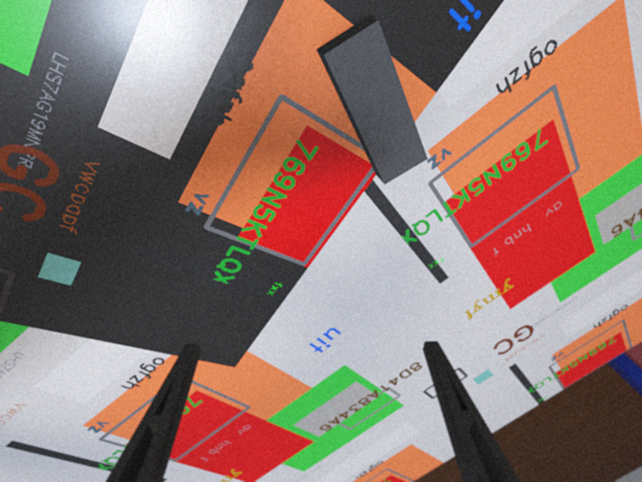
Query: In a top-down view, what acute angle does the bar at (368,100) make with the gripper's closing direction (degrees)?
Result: 62 deg
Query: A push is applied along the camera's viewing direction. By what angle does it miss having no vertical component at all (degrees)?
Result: 52 deg
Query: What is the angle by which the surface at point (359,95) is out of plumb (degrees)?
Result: 90 deg
